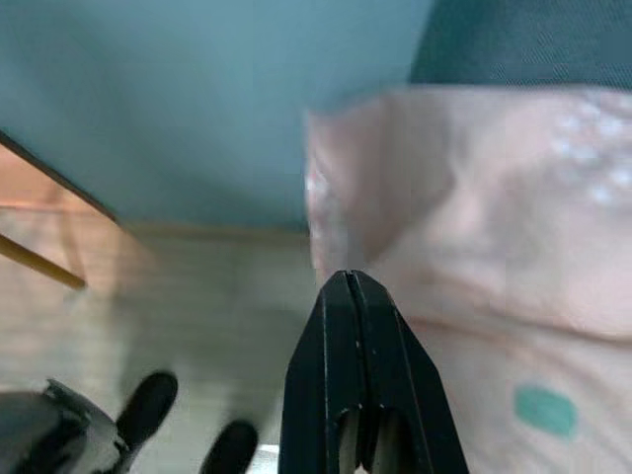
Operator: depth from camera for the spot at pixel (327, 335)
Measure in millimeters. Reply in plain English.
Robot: It's about 79 mm away.
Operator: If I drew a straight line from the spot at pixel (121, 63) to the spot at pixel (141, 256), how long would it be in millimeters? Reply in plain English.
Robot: Around 517 mm, point to point.
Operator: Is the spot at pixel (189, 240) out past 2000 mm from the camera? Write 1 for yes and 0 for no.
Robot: 0
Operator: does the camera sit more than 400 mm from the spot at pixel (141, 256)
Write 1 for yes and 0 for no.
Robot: 1
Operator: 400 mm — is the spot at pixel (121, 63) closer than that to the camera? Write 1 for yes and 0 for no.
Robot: 1
